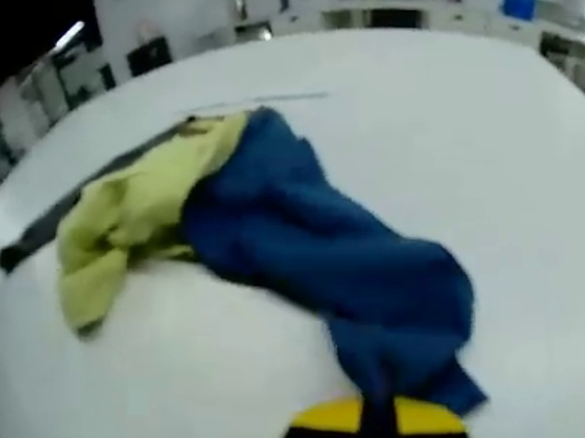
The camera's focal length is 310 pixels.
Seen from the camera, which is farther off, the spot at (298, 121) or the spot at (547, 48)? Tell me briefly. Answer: Looks like the spot at (547, 48).
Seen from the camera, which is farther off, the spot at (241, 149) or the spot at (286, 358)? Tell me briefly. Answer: Looks like the spot at (241, 149).
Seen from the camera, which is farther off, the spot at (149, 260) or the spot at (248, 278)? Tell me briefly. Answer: Looks like the spot at (149, 260).
